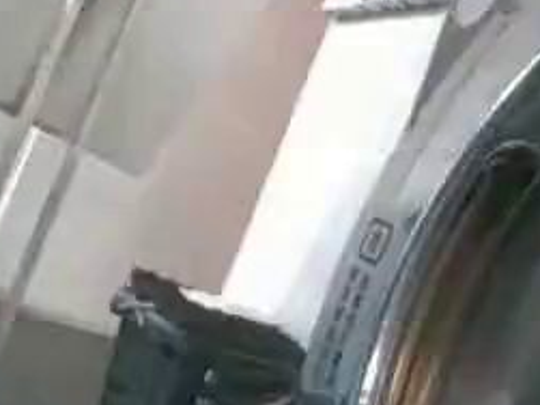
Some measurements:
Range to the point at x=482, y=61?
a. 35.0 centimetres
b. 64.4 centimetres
a

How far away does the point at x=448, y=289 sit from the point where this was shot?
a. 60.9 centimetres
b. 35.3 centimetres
b

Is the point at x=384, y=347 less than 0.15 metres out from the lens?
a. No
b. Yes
a

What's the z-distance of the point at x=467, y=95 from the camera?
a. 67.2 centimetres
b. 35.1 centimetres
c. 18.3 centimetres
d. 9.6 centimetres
b

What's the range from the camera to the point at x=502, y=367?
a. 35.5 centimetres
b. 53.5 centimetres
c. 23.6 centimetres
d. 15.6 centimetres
a

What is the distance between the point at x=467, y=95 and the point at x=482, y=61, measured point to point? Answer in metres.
0.019 metres

